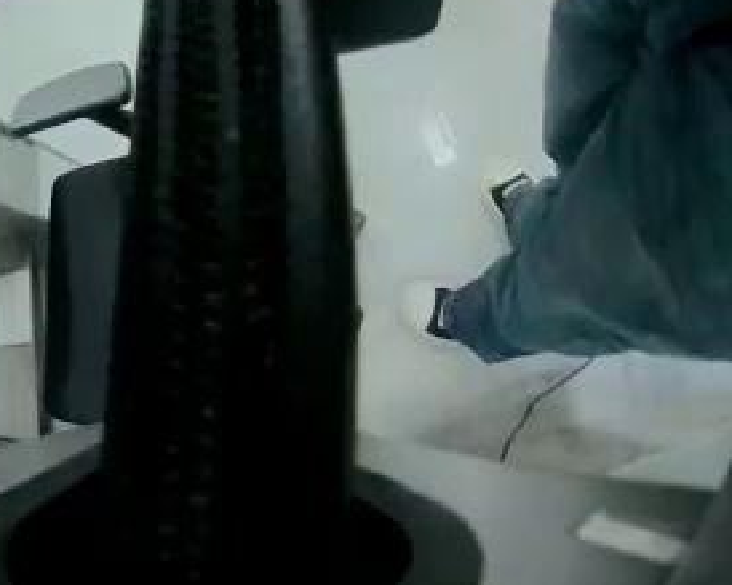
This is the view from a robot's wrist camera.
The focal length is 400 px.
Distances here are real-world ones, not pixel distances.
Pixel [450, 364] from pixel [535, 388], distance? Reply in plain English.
Around 8 inches, point to point.

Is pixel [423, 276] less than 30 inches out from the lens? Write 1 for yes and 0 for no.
0

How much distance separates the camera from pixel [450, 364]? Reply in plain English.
Around 41 inches.

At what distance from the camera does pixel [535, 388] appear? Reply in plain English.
40 inches from the camera.

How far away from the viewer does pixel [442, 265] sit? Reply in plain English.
I'd say 41 inches.

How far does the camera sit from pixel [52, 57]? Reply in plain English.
The depth is 45 inches.

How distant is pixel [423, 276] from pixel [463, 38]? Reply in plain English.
Straight line: 27 inches.

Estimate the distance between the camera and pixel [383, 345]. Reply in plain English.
Close to 41 inches.

